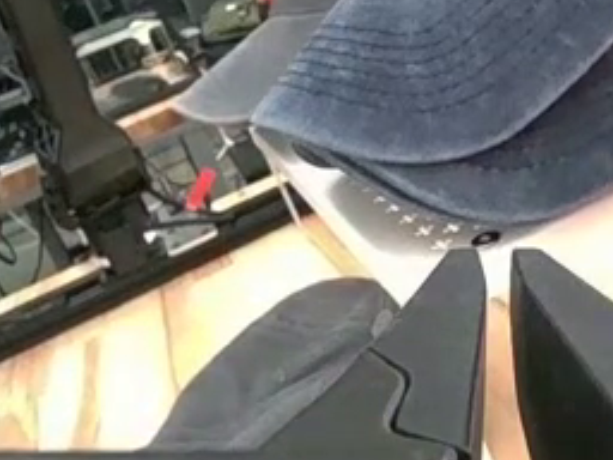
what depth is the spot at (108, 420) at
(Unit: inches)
Roughly 23.4 inches.
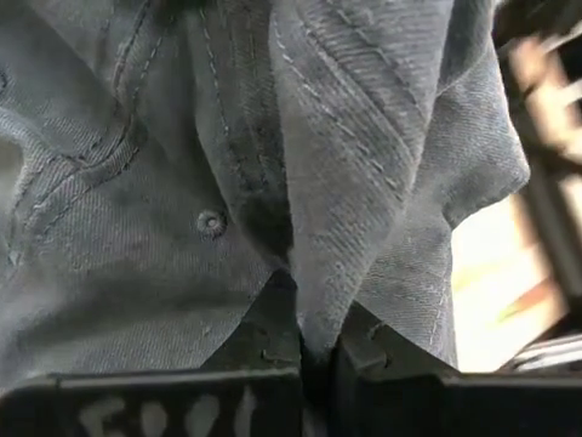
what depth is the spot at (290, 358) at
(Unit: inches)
Roughly 2.4 inches.
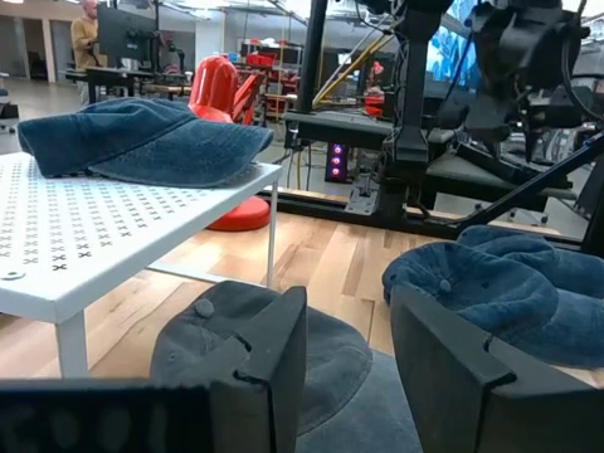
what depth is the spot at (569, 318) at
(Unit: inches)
Roughly 15.9 inches.
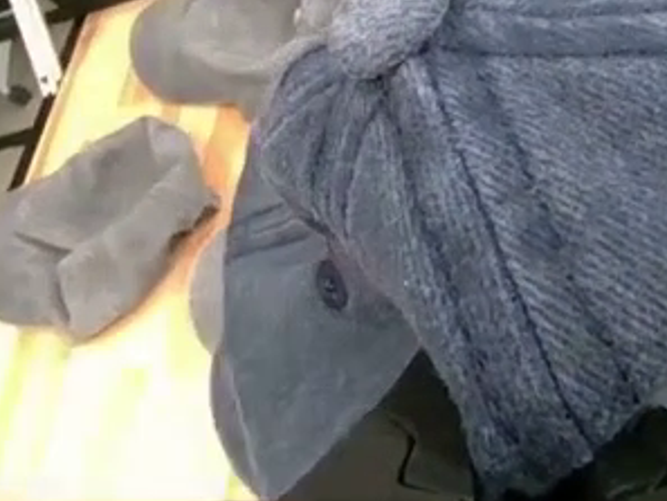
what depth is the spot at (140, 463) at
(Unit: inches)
Roughly 21.7 inches.
